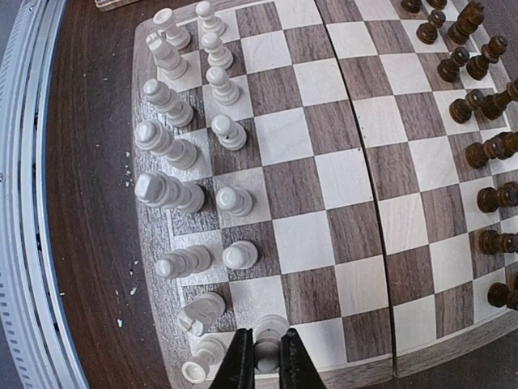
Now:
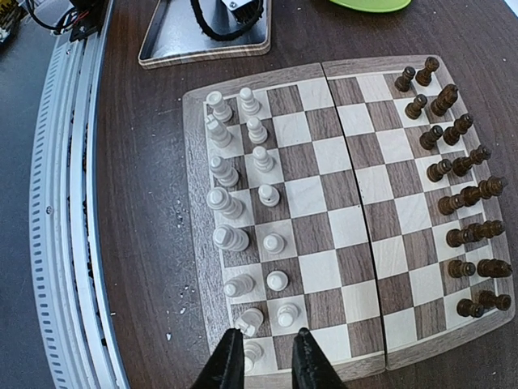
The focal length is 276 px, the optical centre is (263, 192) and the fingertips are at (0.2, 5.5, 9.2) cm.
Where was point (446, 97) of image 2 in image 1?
[469, 17]
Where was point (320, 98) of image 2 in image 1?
[305, 15]
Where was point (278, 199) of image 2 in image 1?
[245, 140]
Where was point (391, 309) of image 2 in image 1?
[404, 298]
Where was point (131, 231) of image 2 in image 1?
[77, 193]
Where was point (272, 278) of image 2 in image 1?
[229, 251]
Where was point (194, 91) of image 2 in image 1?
[149, 20]
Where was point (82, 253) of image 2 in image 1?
[32, 223]
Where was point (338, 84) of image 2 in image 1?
[328, 1]
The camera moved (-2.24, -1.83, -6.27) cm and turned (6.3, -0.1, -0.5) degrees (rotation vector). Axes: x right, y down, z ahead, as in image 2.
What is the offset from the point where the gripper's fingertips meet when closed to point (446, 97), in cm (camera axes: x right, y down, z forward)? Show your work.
In image 1: (469, 17)
Lens distortion: too large to triangulate
Depth by eye ≈ 19.7 cm
Right of the camera ≈ 16.2 cm
Down from the camera ≈ -8.4 cm
From the fingertips = (right, down, depth) - fingertips = (16.2, -8.4, 19.7) - (0.2, 5.5, 9.2) = (16.0, -13.9, 10.5) cm
If I closed now, would that point be between the fingertips? no
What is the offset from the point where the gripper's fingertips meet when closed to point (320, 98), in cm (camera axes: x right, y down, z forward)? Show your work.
In image 1: (305, 15)
Lens distortion: too large to triangulate
Depth by eye ≈ 23.9 cm
Right of the camera ≈ 5.3 cm
Down from the camera ≈ -8.6 cm
From the fingertips = (right, down, depth) - fingertips = (5.3, -8.6, 23.9) - (0.2, 5.5, 9.2) = (5.1, -14.1, 14.7) cm
If I closed now, would that point be between the fingertips? no
